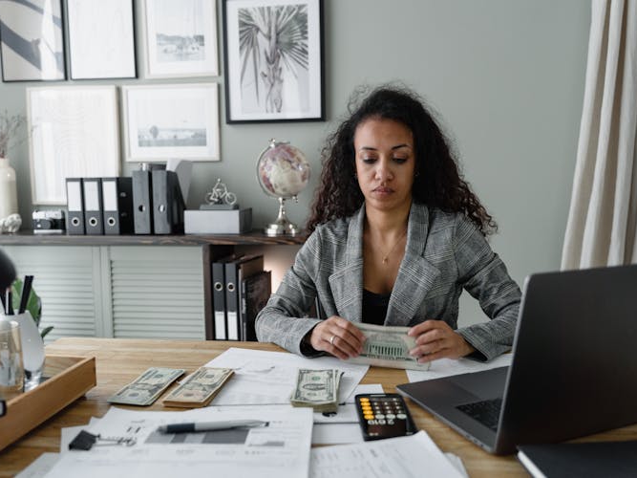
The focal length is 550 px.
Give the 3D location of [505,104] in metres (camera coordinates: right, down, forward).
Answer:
(0.87, -0.62, 2.58)

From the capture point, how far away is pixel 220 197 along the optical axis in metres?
2.74

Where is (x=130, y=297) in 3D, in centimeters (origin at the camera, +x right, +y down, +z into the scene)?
(-89, 28, 260)

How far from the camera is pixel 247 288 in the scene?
2.47 m

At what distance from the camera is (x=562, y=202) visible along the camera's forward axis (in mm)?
2611

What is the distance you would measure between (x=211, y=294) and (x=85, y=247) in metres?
0.66

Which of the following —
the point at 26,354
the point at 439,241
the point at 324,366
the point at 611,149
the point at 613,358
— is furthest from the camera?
the point at 611,149

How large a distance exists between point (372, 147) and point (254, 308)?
46.2 inches

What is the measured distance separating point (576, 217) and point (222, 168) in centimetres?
167

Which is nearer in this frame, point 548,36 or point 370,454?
point 370,454

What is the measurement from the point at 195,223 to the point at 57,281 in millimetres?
751

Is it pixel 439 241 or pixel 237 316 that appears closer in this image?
pixel 439 241

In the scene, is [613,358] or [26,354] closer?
[613,358]

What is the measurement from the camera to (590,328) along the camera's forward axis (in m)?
0.74

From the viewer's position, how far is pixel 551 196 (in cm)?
261

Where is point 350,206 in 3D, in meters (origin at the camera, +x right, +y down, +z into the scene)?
(0.10, -0.10, 1.77)

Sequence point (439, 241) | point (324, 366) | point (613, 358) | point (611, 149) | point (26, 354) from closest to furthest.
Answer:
point (613, 358), point (26, 354), point (324, 366), point (439, 241), point (611, 149)

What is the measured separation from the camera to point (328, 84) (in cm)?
266

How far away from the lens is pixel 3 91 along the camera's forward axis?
2843 mm

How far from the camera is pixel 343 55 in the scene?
2.64 metres

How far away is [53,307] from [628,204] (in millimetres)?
2648

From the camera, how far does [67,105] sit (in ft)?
9.24

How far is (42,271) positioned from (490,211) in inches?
85.5
